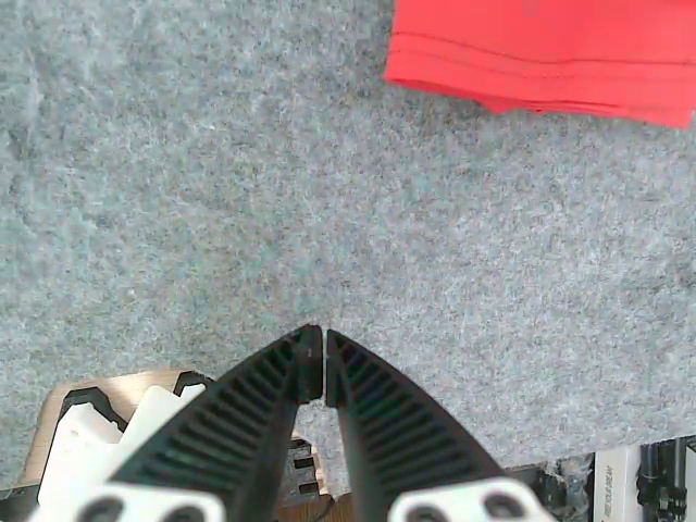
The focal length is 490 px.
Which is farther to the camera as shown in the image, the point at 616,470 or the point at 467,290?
the point at 616,470

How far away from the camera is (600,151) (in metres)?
0.23

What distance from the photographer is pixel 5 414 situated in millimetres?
243

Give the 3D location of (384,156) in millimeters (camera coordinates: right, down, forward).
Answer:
(12, -48, 223)

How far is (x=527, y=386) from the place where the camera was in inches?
10.63

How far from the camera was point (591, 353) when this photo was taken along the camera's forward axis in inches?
10.52

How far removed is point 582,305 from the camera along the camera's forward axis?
258mm

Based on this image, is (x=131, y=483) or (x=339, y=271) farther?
(x=339, y=271)

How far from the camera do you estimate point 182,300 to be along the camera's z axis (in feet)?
0.77

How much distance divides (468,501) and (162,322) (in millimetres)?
196

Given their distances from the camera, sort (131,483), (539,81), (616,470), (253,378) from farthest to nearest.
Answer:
1. (616,470)
2. (539,81)
3. (253,378)
4. (131,483)

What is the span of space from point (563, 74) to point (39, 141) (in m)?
0.21

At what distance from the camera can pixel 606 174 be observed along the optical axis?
0.24 meters

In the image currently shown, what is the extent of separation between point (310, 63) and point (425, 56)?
0.05 metres

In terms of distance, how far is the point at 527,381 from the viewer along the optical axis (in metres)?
0.27

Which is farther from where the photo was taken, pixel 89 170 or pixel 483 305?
pixel 483 305

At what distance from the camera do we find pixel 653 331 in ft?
0.87

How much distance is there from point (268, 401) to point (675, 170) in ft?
0.77

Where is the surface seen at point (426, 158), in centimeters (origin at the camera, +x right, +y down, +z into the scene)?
(3.2, -4.8, 22.6)

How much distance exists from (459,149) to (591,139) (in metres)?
0.06

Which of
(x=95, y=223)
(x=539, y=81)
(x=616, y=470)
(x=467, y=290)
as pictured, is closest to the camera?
(x=539, y=81)

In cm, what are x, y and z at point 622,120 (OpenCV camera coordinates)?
(12.3, -6.6, 23.0)

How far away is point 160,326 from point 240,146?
95 millimetres
